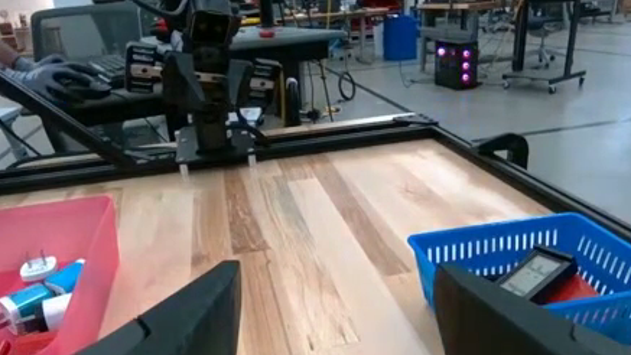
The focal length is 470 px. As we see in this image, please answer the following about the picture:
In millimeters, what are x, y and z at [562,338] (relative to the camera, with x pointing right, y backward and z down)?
(36, -69, 24)

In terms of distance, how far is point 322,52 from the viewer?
1.26m

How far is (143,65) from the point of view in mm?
540

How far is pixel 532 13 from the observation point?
5403 mm

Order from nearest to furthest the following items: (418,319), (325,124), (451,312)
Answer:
(451,312)
(418,319)
(325,124)

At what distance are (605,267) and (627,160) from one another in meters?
3.19

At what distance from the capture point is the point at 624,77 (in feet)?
16.46

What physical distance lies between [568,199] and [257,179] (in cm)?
40.5

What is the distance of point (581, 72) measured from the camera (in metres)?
4.86

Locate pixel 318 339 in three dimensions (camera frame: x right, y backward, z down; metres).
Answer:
(0.002, -0.366, 0.128)

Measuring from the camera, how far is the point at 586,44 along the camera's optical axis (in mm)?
5827

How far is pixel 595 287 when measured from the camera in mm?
380

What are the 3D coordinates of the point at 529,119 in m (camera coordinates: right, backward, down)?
(1.729, -3.927, -0.470)

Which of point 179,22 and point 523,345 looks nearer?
point 523,345

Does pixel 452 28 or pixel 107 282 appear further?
pixel 452 28

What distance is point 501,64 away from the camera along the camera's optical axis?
18.019ft

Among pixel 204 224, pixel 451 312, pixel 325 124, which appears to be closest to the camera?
pixel 451 312

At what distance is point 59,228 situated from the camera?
48.6 cm

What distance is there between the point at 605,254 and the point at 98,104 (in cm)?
98.8

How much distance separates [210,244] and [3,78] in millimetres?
409

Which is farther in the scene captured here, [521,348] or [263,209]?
[263,209]

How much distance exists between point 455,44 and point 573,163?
245.1 cm

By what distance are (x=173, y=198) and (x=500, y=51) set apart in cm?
578.0
